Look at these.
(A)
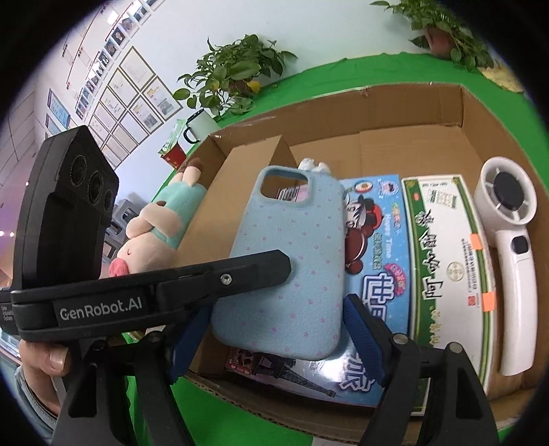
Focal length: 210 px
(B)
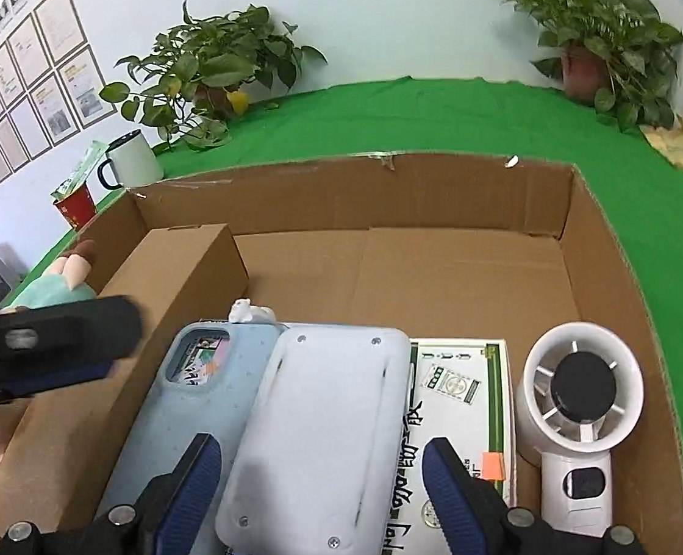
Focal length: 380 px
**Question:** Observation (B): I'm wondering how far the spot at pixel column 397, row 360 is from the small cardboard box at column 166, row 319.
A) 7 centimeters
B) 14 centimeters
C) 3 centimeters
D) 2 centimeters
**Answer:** B)

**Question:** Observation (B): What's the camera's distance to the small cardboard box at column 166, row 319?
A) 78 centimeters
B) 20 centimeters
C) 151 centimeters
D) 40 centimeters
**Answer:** B)

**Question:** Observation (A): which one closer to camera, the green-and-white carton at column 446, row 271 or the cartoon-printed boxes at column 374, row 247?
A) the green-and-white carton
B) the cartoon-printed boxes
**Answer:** A)

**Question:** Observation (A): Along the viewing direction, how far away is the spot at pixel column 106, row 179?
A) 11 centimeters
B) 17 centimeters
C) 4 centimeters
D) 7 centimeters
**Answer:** A)

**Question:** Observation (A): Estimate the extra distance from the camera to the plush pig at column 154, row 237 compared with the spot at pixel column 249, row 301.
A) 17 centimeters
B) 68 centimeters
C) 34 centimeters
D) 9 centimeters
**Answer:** D)

